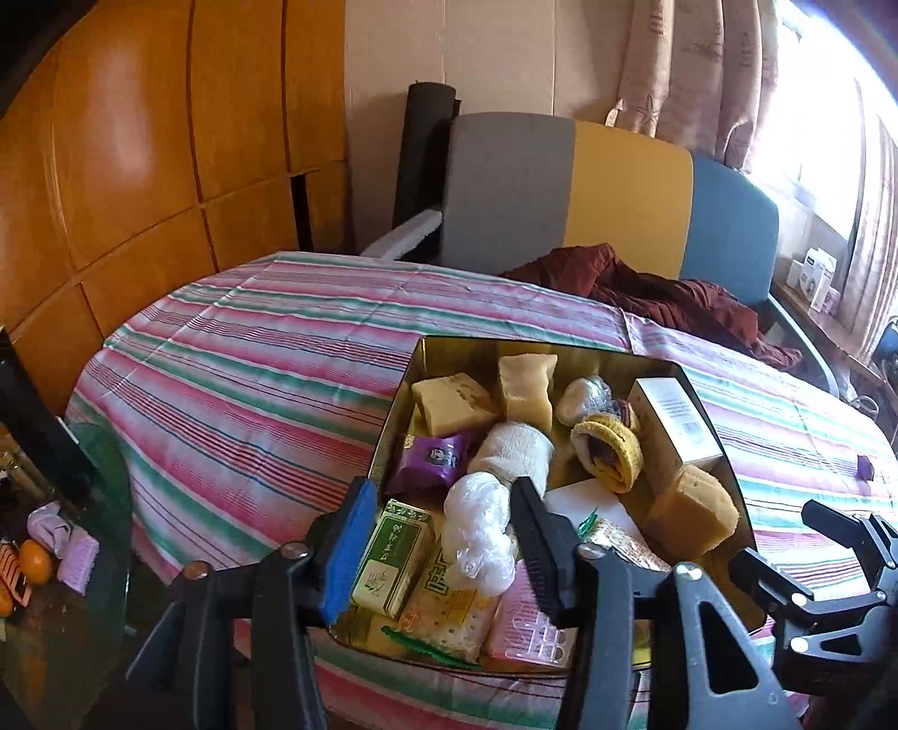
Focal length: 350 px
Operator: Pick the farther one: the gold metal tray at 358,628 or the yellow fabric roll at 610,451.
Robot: the yellow fabric roll
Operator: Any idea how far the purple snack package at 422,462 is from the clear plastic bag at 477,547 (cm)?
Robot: 9.3 cm
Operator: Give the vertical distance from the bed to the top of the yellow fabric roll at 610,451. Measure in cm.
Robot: 5.5 cm
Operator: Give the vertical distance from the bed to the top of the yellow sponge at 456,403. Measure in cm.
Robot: 3.9 cm
